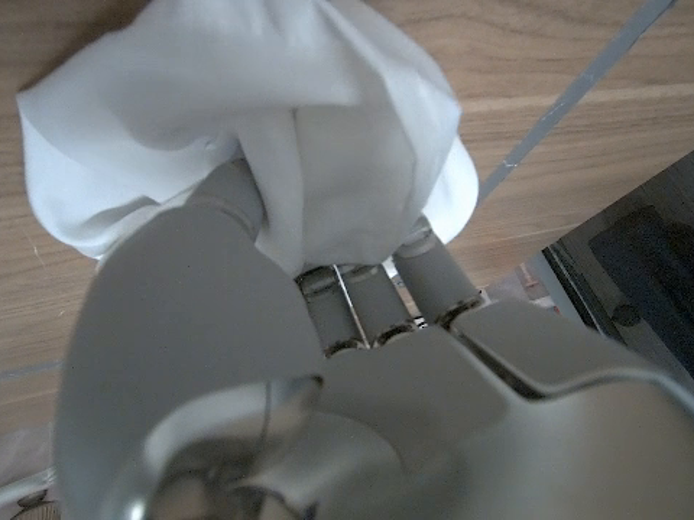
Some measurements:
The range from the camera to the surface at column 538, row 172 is 28.3 centimeters.
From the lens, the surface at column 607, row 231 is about 171.8 centimeters away.
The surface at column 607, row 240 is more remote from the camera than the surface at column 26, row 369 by 144.4 centimeters.
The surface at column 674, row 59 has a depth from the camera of 21.8 centimeters.
